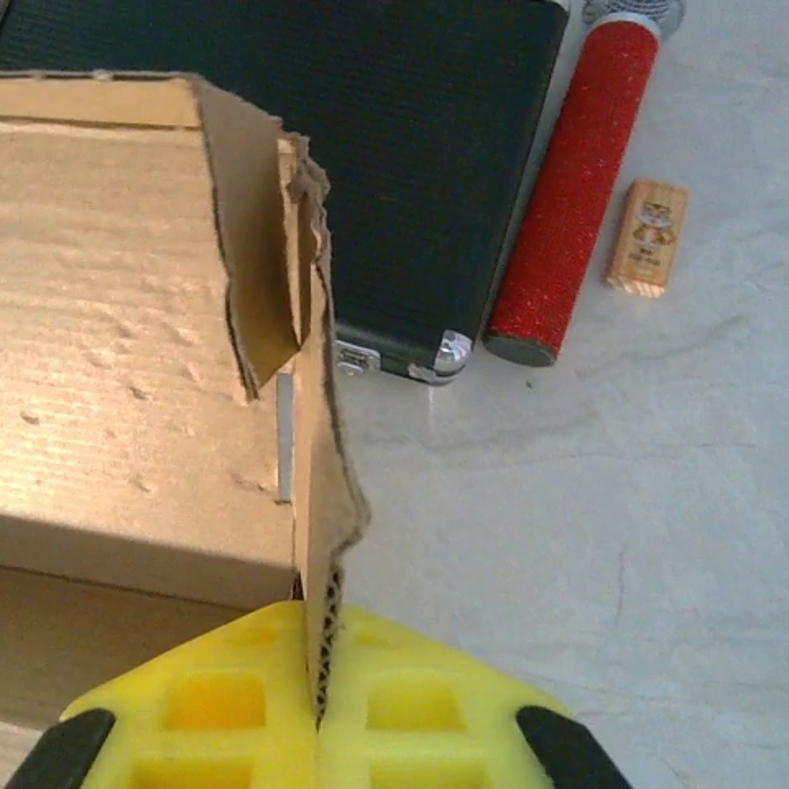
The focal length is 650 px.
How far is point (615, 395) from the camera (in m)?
0.342
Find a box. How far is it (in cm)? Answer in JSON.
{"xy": [64, 444], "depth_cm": 17.8}
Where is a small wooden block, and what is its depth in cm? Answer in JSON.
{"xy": [656, 206], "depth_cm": 34.6}
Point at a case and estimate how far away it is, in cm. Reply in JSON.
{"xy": [415, 99], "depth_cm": 31.4}
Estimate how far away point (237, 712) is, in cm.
7.2
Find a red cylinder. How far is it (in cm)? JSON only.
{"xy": [558, 237], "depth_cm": 32.4}
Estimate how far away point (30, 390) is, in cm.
17.3
